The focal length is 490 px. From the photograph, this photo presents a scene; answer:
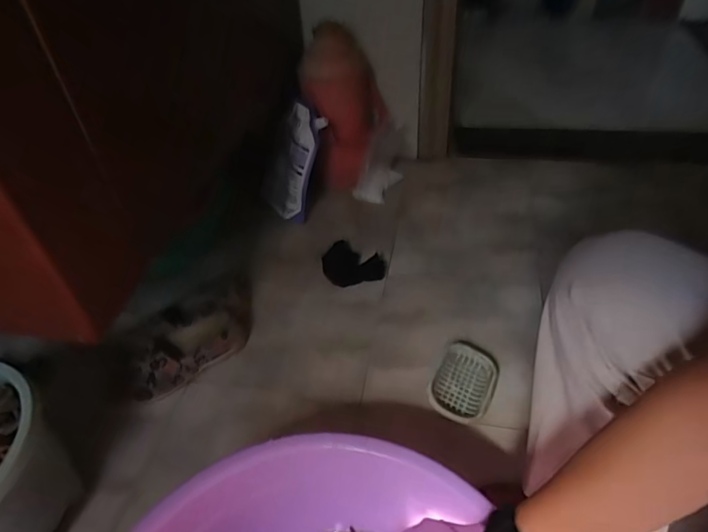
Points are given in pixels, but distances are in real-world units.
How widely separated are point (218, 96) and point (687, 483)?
111.2 cm

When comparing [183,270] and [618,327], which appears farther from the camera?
[183,270]

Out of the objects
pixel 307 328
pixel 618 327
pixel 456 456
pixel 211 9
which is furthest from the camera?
pixel 211 9

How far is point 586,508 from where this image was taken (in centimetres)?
35.7

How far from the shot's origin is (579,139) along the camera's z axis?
133.5 cm

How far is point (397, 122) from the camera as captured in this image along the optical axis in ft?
3.94

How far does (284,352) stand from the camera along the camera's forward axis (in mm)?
859

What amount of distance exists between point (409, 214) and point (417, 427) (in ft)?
1.68

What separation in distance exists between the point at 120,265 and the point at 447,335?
612 mm

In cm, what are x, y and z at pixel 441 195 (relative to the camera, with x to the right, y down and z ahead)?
(20.7, -16.6, 116.9)

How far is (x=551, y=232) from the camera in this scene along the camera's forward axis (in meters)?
1.05

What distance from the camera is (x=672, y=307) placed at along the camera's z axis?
393mm

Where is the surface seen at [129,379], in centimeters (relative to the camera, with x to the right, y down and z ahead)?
(-36.6, 18.5, 80.0)

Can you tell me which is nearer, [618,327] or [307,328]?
[618,327]

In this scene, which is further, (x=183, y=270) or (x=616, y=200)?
(x=616, y=200)

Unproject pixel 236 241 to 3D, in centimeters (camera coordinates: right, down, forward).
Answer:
(-24.0, -5.1, 100.5)

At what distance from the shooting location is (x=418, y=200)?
3.738 ft

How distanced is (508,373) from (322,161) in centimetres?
57.2

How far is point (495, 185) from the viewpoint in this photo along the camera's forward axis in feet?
3.92

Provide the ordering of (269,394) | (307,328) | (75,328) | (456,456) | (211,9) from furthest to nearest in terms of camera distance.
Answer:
(211,9) → (307,328) → (269,394) → (456,456) → (75,328)

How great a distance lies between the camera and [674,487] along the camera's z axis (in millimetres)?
333

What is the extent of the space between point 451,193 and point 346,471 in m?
0.77
